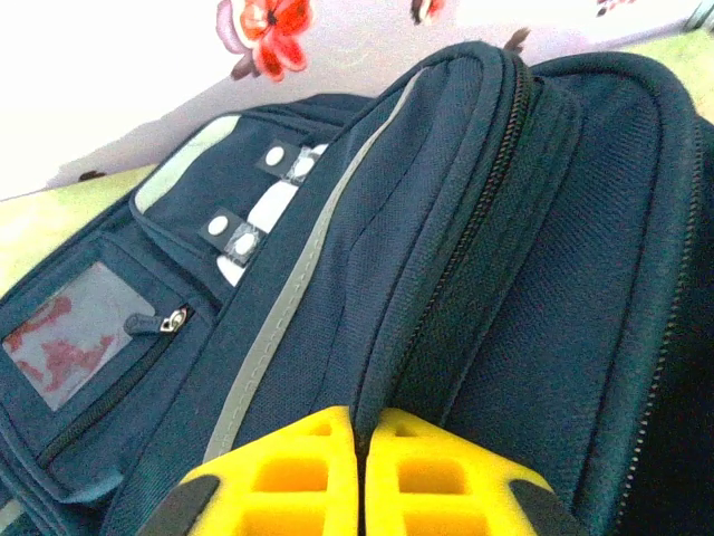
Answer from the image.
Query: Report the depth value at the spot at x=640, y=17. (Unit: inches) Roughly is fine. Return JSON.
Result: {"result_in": 22}
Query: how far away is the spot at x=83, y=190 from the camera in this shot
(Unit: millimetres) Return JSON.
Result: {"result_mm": 412}
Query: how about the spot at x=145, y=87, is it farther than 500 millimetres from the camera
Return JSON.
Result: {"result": false}
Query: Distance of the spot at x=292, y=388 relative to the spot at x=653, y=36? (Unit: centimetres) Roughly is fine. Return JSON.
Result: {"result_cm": 71}
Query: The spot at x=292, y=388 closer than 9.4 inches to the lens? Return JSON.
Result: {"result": true}
